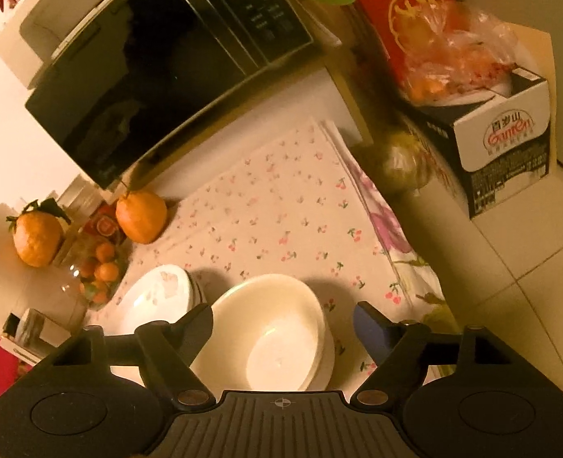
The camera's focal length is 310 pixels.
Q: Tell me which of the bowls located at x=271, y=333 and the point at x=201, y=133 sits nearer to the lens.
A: The bowls located at x=271, y=333
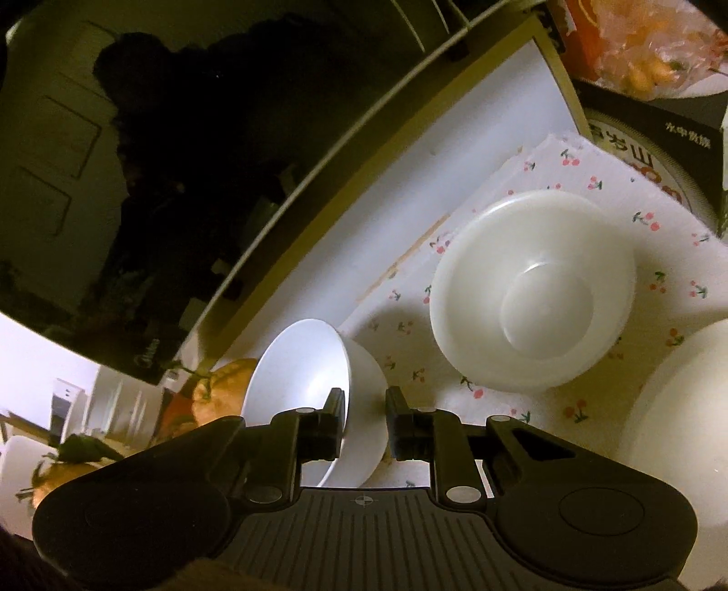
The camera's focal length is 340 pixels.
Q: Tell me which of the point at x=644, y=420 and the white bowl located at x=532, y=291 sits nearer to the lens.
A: The point at x=644, y=420
